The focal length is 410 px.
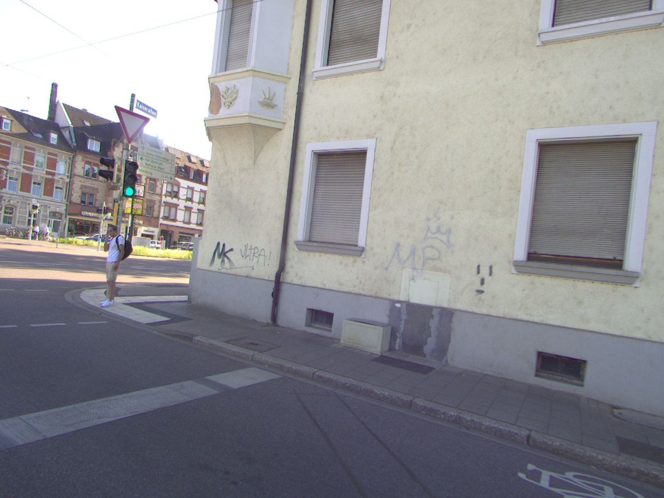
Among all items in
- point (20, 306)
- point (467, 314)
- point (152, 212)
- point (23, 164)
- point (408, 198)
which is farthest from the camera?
point (152, 212)

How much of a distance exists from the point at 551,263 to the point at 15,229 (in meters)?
59.1

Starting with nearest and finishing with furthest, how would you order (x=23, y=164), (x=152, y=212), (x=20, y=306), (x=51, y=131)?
(x=20, y=306) → (x=23, y=164) → (x=51, y=131) → (x=152, y=212)

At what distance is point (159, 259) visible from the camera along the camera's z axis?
101 feet

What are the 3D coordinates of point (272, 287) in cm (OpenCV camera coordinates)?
(-122, 76, 838)

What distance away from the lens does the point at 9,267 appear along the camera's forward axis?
13696 millimetres

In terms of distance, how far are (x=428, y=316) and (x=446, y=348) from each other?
56 cm

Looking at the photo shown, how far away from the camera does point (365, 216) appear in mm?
7469

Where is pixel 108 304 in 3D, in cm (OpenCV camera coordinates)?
(-477, 114, 864)

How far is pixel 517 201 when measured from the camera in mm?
6233

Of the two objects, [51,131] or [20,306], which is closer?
[20,306]

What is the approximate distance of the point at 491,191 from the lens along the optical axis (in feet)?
21.0

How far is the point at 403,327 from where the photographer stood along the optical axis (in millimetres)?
6891

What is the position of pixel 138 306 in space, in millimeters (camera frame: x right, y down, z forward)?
(-4288, 1233, 9001)

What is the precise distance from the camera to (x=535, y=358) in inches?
232

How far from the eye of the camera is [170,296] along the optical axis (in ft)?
35.3

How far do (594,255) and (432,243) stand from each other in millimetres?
2287

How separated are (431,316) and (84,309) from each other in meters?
6.78

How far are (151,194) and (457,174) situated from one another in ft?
214

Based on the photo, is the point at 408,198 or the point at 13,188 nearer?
the point at 408,198

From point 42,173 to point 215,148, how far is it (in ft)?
175

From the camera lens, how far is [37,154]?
165ft
